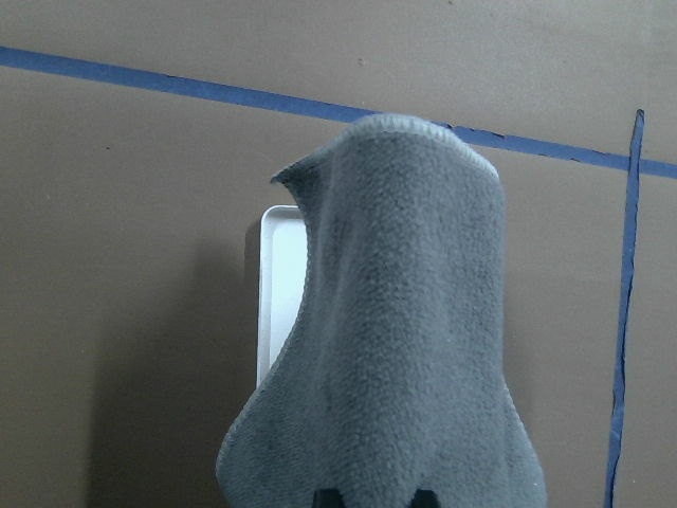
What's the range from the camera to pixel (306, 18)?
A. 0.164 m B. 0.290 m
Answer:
B
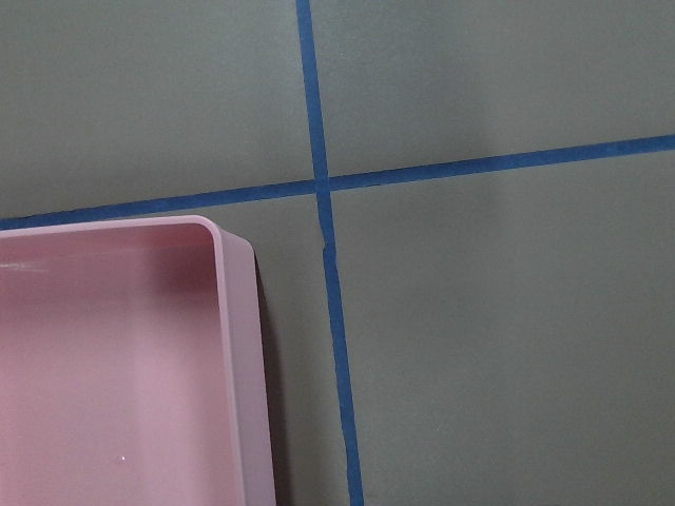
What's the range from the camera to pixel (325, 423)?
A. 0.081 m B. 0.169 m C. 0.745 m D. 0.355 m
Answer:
D
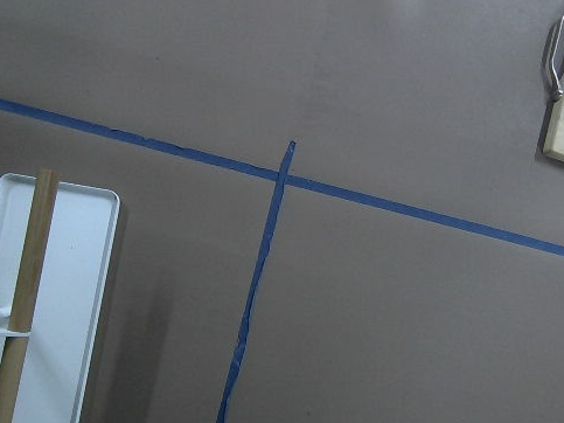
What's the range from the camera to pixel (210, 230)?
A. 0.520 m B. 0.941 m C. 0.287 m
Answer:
A
